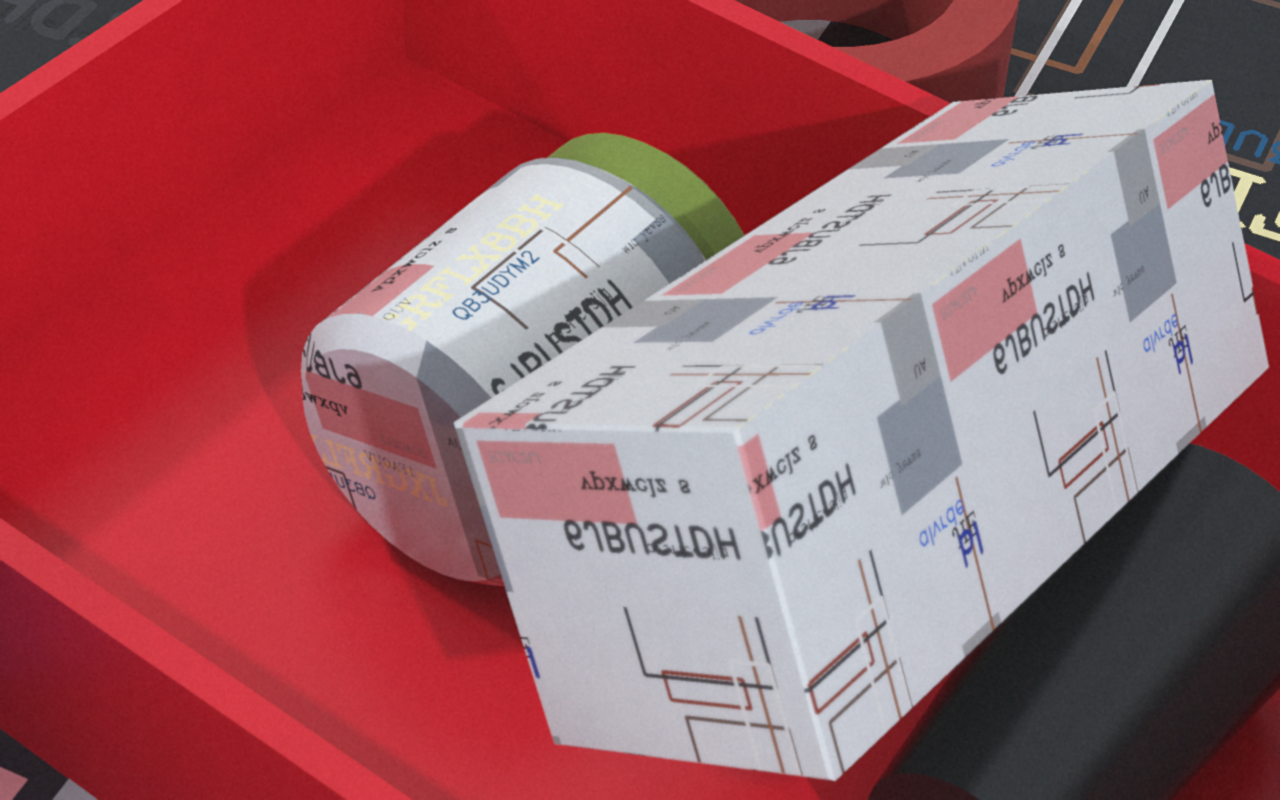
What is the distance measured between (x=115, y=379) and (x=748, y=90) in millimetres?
189

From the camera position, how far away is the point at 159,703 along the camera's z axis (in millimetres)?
521

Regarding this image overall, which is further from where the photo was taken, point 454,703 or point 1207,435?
point 1207,435

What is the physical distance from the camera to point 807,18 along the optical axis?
792mm

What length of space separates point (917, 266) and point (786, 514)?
75 mm

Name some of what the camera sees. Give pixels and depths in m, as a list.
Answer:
- box [867, 428]: 0.473 m

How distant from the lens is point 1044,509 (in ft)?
1.713

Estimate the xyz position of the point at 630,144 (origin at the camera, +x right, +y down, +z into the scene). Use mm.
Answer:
(-2, -64, 625)

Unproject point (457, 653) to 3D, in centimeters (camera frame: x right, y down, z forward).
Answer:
(-4.5, 6.2, 60.7)

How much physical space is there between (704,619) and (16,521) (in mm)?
238

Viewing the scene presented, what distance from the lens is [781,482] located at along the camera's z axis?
1.485 ft

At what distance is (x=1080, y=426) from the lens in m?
0.533

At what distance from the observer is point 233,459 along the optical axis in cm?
65.0

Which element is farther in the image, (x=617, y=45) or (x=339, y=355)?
(x=617, y=45)

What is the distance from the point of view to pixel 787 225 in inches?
21.97

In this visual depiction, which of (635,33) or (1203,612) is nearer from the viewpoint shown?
(1203,612)

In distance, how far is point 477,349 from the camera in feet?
1.870

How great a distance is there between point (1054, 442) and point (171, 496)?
9.41 inches
